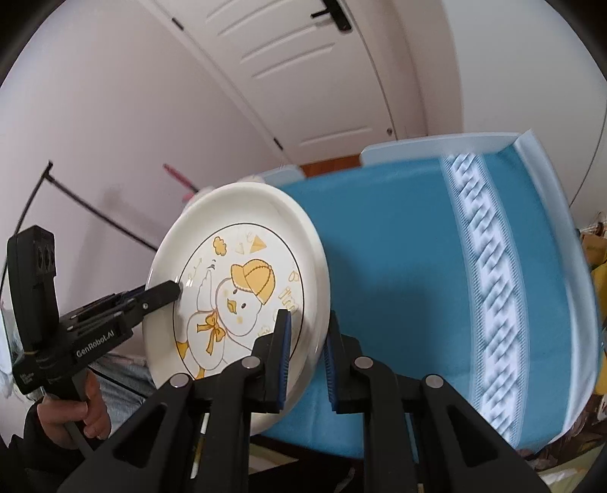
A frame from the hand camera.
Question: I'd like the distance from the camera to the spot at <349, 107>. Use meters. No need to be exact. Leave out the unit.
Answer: 1.09

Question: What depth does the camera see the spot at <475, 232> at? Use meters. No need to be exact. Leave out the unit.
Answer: 0.22

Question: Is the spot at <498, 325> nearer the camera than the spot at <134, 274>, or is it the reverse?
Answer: spot at <498, 325>

